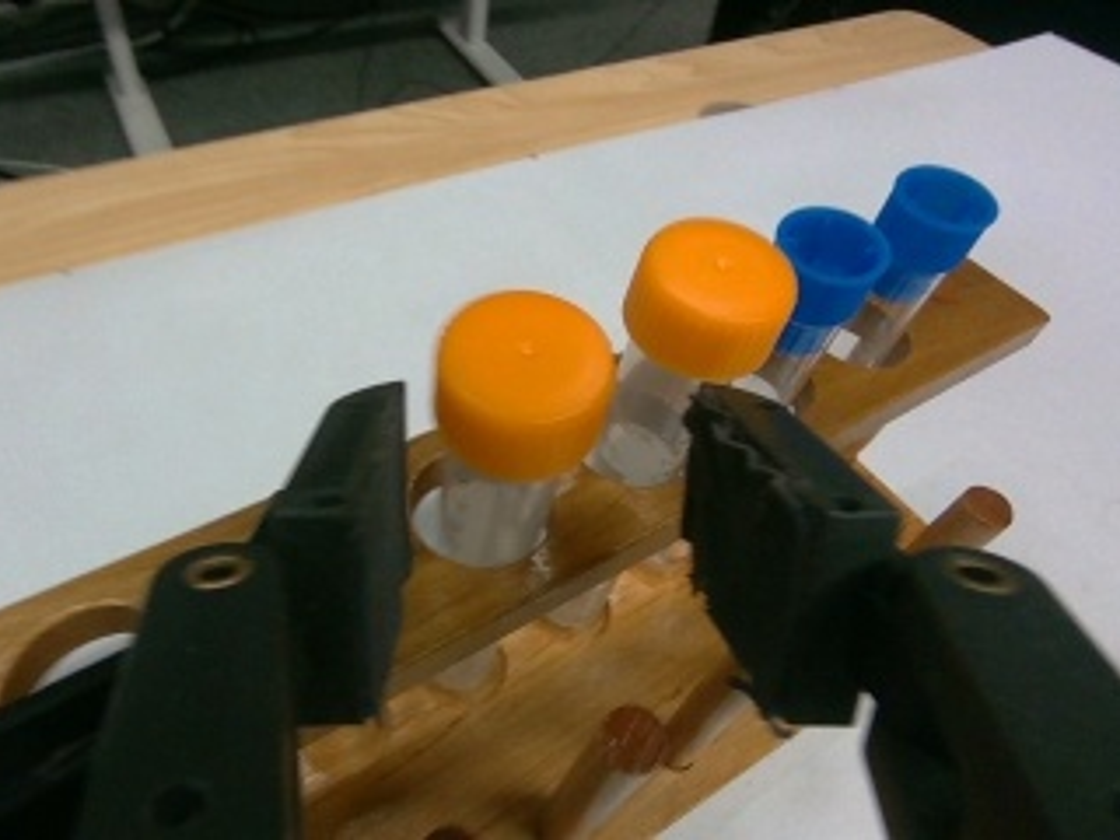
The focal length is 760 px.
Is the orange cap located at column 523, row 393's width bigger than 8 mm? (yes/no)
Yes
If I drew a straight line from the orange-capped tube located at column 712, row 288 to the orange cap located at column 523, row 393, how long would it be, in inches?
Just about 1.0 in.
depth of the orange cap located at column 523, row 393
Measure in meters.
Roughly 0.083 m.
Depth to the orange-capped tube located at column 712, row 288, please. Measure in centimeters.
Roughly 8.5 cm from the viewpoint.
